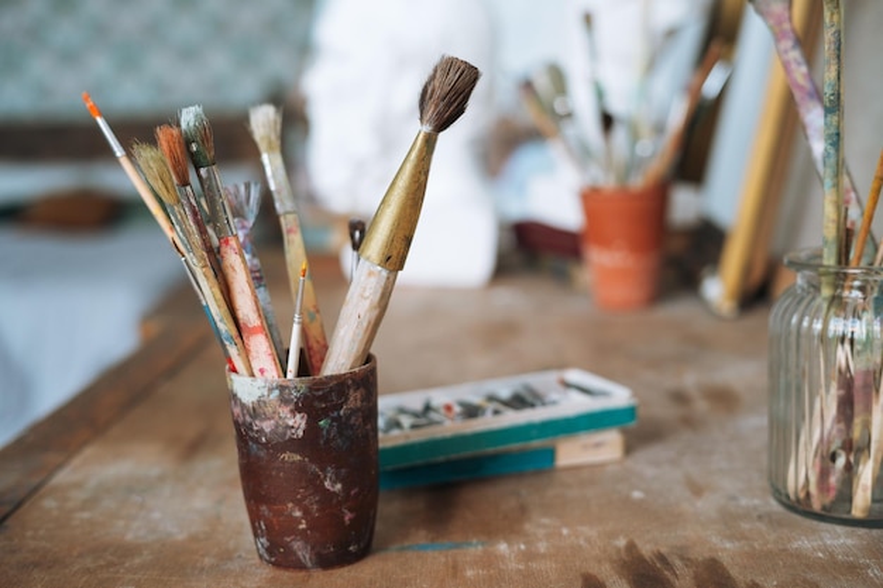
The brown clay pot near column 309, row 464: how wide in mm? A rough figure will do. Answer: About 69 millimeters.
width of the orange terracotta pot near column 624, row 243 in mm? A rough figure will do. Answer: About 78 millimeters.
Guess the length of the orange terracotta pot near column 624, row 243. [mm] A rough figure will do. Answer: About 117 millimeters.
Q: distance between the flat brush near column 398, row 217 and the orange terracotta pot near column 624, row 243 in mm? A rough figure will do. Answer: About 689 millimeters.
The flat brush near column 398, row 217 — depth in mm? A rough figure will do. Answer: About 707 millimeters.
